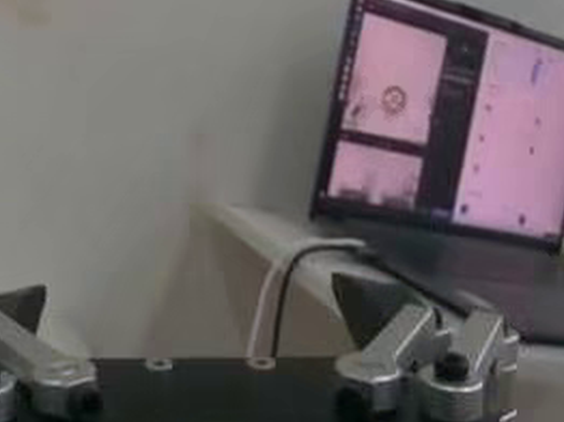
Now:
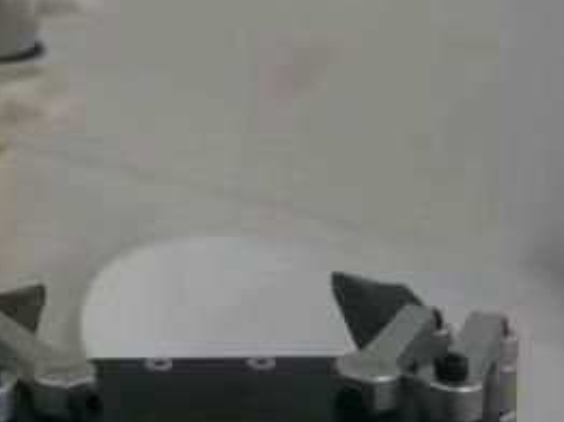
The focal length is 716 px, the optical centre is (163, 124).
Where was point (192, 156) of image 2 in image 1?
out of view
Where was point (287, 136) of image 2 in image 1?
out of view
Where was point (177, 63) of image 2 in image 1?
out of view
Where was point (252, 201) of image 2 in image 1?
out of view
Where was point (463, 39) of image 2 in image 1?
out of view
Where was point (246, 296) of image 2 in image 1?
out of view
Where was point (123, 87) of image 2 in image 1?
out of view
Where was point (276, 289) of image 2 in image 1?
out of view
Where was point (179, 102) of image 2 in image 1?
out of view
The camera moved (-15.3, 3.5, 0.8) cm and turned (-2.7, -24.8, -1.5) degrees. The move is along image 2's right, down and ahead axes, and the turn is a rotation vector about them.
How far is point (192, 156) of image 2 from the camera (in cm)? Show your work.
Match in image 1: out of view, so can't triangulate
Depth ~ 73.5 cm
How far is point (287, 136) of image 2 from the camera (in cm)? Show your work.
Match in image 1: out of view, so can't triangulate
Depth ~ 72.0 cm
